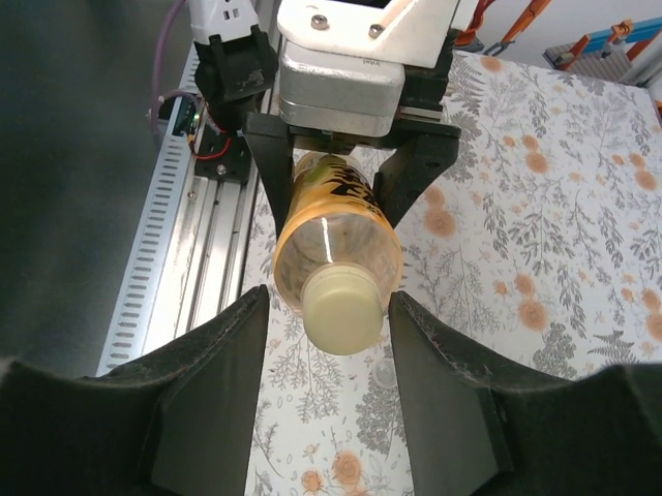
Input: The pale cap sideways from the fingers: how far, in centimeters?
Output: right 0.4 centimetres
